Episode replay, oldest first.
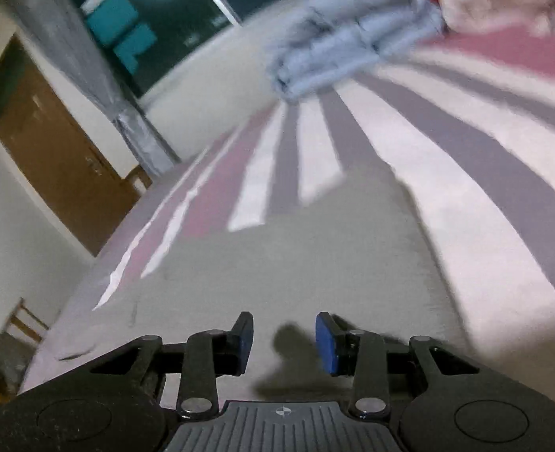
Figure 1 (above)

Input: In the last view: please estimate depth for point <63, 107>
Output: 1511 mm
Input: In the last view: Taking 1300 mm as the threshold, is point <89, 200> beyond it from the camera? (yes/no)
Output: yes
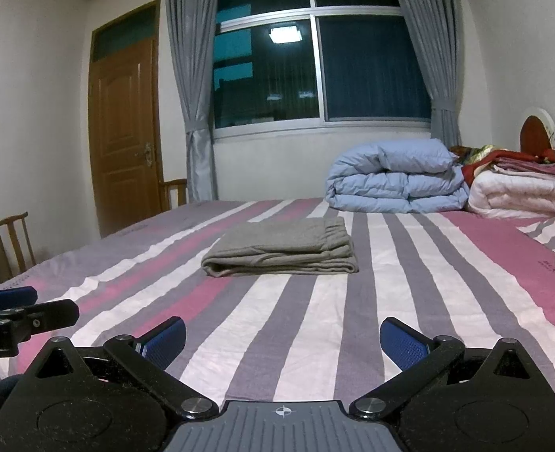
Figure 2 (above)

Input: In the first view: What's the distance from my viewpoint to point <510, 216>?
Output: 138 mm
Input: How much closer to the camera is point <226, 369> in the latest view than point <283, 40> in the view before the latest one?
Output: 410 mm
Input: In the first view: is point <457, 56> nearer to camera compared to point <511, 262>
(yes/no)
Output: no
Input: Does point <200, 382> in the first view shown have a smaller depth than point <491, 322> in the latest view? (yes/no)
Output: yes
